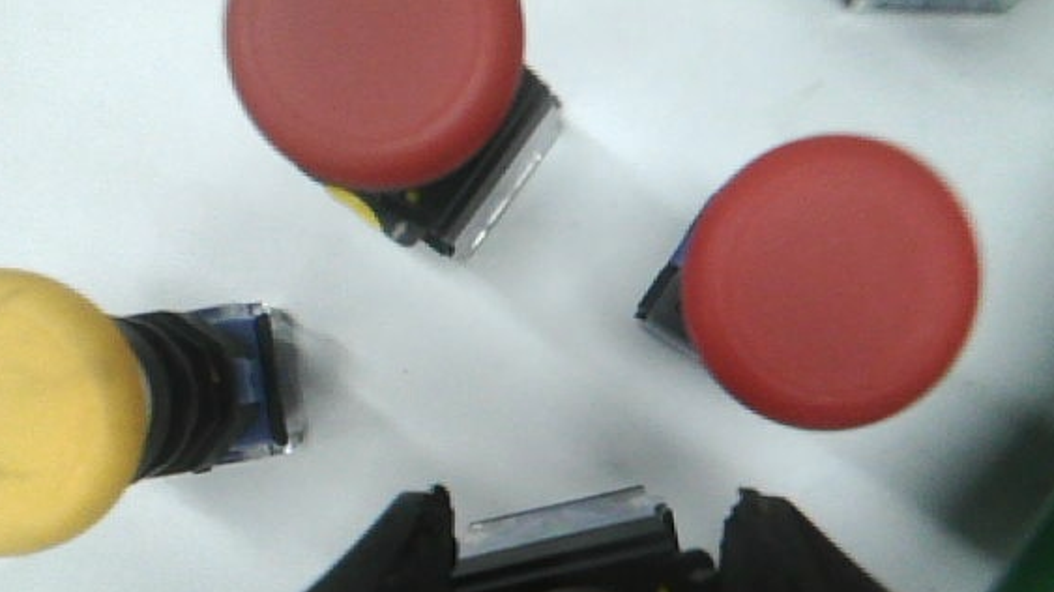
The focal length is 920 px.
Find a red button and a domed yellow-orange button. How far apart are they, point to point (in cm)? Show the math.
Red button: at (832, 266), depth ≈ 11.7 cm
Domed yellow-orange button: at (66, 377), depth ≈ 11.9 cm
Difference across the image ≈ 9.9 cm
Depth difference = 11.9 - 11.7 = 0.2 cm
Distance = √(difference across the image² + depth difference²) = √(9.9² + 0.2²) = 9.9 cm
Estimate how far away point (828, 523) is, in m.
0.193
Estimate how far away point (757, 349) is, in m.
0.119
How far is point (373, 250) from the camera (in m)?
0.193
